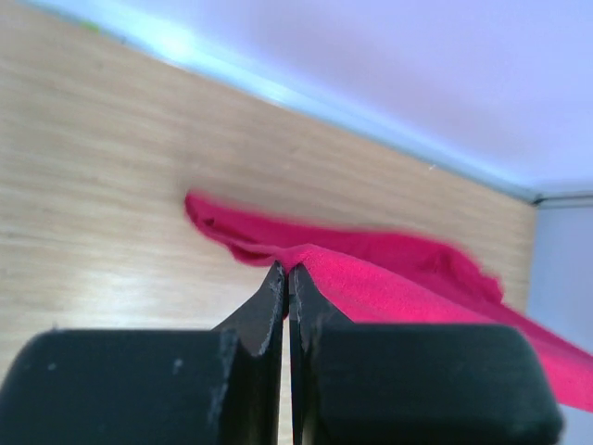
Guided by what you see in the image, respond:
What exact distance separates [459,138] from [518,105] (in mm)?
134

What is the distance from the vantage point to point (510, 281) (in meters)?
0.72

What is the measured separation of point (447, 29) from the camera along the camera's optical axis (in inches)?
13.33

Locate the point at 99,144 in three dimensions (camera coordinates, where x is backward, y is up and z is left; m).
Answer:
(-0.368, 0.082, 0.202)

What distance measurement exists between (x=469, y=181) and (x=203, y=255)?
49.7 centimetres

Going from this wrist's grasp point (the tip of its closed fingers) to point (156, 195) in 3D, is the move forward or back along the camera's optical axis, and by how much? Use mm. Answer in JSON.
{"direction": "forward", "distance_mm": 244}

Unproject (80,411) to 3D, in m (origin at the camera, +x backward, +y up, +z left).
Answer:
(-0.030, -0.015, 0.018)

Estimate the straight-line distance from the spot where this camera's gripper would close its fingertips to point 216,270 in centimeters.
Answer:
29.3

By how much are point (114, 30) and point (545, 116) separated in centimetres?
52.7

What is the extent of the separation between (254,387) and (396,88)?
1.551ft

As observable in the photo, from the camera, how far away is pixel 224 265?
43.0cm

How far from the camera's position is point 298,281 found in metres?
0.12

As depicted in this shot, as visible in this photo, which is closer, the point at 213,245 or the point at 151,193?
the point at 151,193

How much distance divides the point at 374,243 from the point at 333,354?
486mm

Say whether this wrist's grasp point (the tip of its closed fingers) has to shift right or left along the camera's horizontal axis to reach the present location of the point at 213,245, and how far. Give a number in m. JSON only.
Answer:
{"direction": "left", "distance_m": 0.094}

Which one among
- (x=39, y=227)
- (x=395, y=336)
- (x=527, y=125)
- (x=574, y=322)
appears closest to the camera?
(x=395, y=336)

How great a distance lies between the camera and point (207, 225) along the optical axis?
16.20 inches

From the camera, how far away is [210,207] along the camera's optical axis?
1.370ft

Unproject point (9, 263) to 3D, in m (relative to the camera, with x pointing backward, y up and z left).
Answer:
(-0.329, -0.036, 0.263)

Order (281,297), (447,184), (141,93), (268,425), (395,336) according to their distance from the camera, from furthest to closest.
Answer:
1. (447,184)
2. (141,93)
3. (281,297)
4. (268,425)
5. (395,336)

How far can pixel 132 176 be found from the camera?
1.254 ft

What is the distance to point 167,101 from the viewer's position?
40.1 cm

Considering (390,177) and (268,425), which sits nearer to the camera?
(268,425)

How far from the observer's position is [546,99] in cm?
42.9

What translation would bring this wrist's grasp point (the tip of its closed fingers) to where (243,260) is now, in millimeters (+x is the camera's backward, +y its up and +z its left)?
(-289, -26, 62)

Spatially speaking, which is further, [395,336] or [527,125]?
[527,125]

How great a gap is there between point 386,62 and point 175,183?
27.3 centimetres
